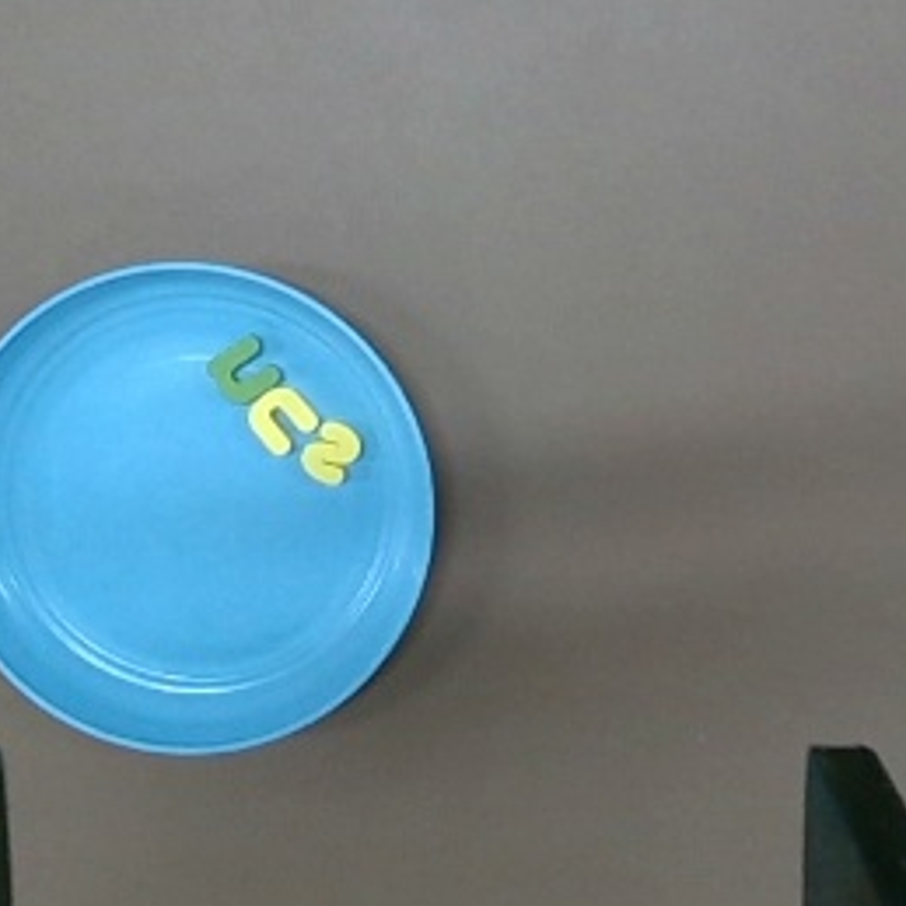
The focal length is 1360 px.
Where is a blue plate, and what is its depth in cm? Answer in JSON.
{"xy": [187, 473], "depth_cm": 55.4}
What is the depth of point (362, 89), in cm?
55.2
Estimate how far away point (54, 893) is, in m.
0.572
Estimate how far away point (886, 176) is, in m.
0.552
